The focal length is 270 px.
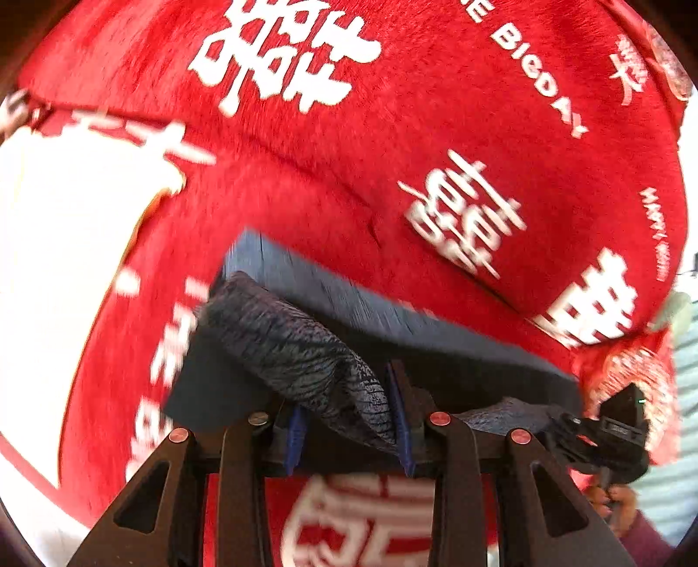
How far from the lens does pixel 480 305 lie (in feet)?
1.32

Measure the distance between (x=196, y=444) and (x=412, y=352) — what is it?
0.27 metres

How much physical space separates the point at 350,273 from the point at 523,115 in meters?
0.31

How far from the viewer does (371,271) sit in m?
0.34

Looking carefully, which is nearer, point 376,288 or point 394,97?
point 394,97

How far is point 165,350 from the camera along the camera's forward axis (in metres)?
0.19

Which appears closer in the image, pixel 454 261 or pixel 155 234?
pixel 155 234

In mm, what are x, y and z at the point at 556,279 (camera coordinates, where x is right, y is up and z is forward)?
(344, 28, 354)

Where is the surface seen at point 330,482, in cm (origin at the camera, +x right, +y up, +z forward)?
(-1.8, -17.6, 21.3)

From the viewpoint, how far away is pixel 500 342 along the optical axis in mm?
388

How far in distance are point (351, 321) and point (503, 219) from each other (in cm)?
25.0

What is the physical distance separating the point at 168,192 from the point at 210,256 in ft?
0.33

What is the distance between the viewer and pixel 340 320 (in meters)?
0.28

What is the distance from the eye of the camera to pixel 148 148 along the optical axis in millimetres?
240

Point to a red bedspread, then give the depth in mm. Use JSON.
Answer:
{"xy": [393, 131], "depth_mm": 267}

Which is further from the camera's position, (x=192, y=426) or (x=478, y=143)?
(x=478, y=143)

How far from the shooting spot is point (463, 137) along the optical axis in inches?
10.67

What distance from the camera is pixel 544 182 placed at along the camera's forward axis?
0.27 meters
